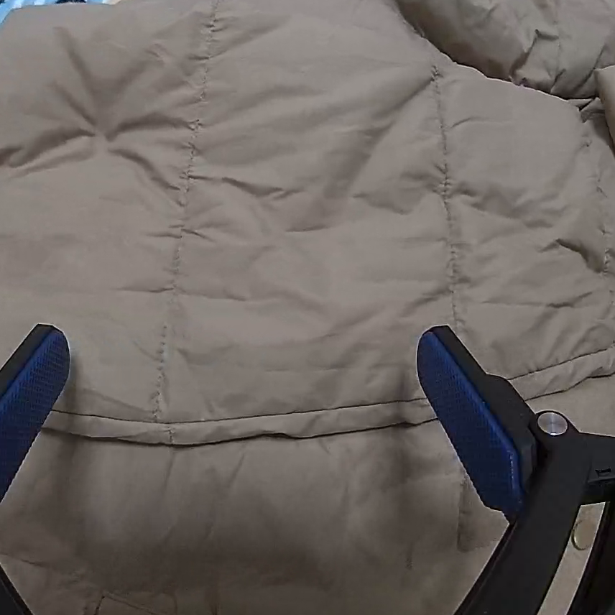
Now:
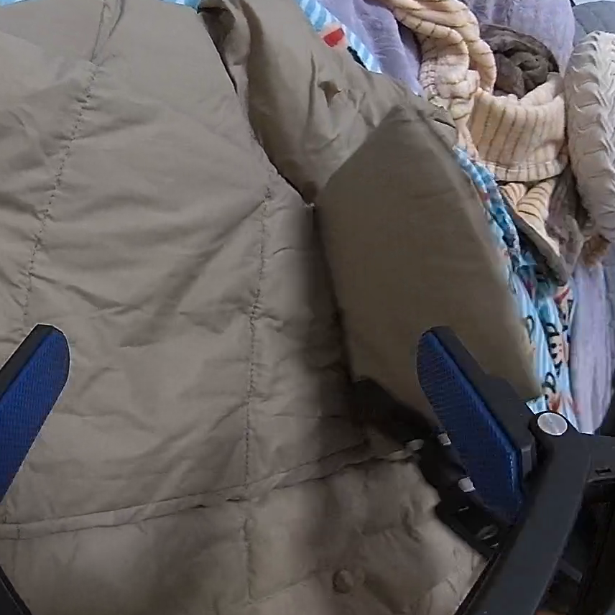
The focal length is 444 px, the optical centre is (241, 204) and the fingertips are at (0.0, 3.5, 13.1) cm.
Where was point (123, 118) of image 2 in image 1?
[253, 29]
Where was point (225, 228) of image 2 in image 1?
[390, 104]
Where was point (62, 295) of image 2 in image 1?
[219, 189]
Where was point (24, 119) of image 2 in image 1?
[159, 51]
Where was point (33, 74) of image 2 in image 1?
[160, 18]
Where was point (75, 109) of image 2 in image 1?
[205, 33]
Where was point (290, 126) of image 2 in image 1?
[441, 7]
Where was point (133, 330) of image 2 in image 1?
[298, 214]
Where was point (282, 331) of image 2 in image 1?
[483, 207]
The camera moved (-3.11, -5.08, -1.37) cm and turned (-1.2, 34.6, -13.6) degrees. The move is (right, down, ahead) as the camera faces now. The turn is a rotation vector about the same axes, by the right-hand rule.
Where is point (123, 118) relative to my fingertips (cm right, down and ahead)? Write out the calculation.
Match in image 1: (253, 29)
Lens distortion: small
Without the rotation = (253, 29) rotated by (1.2, -34.6, 13.6) degrees = (9, -37)
Parallax in y = -37 − 118 = -155 px
Pixels from centre = -37 − 204 = -241 px
Depth = (focal length × move down − pixels from centre × move ahead) ÷ parallax = (444 × (-5.08) − (-241) × (-1.37)) ÷ (-155) = (-2255.52 − 330.17) ÷ (-155) = -2585.69 ÷ (-155) = 16.7 cm
Right of the camera ≈ -4.6 cm
Down from the camera ≈ -3.4 cm
Offset = (right, down, depth) − fingertips = (-4.6, -3.4, 16.7) − (0.0, 3.5, 13.1) = (-4.6, -6.9, 3.6) cm
Between the fingers? no
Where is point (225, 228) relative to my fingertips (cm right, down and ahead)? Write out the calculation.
Match in image 1: (390, 104)
Lens distortion: small
Without the rotation = (390, 104) rotated by (1.2, -34.6, 13.6) degrees = (136, 102)
Parallax in y = 102 − 228 = -126 px
Pixels from centre = 102 − 204 = -102 px
Depth = (focal length × move down − pixels from centre × move ahead) ÷ parallax = (444 × (-5.08) − (-102) × (-1.37)) ÷ (-126) = (-2255.52 − 139.74) ÷ (-126) = -2395.26 ÷ (-126) = 19.0 cm
Right of the camera = (x − centre x) × depth ÷ focal length = (225 − 241) × 19.0 ÷ 444 = -0.7 cm
Down from the camera = (y − centre y) × depth ÷ focal length = (228 − 204) × 19.0 ÷ 444 = 1.0 cm
Offset = (right, down, depth) − fingertips = (-0.7, 1.0, 19.0) − (0.0, 3.5, 13.1) = (-0.7, -2.5, 5.9) cm
Between the fingers? no
